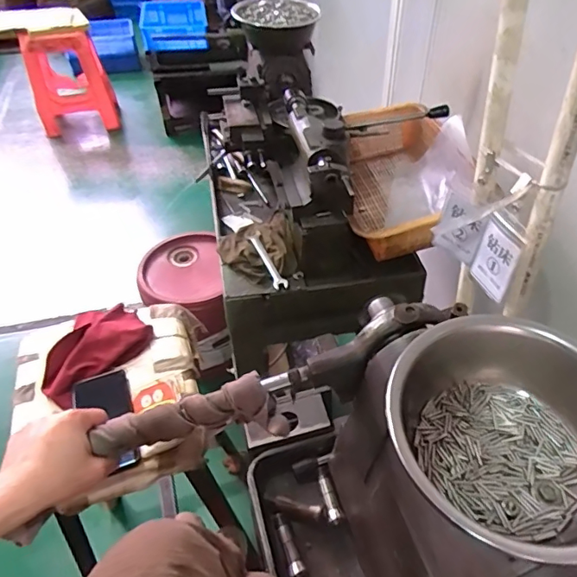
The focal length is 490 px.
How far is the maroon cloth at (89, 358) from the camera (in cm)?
76.2
